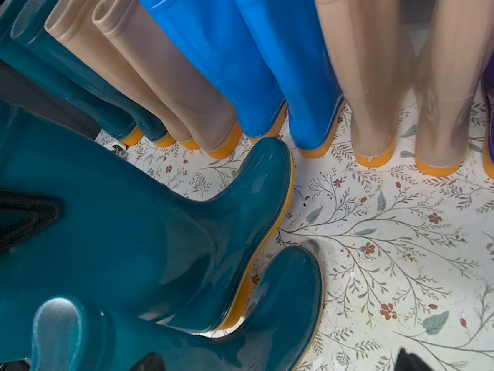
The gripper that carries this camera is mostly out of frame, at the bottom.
To be in line with the end beige boot at [124, 21], the fingertips should slide 0.17 m to the left.
The fingertips would come level with the end beige boot at [124, 21] after a forward move of 0.29 m.
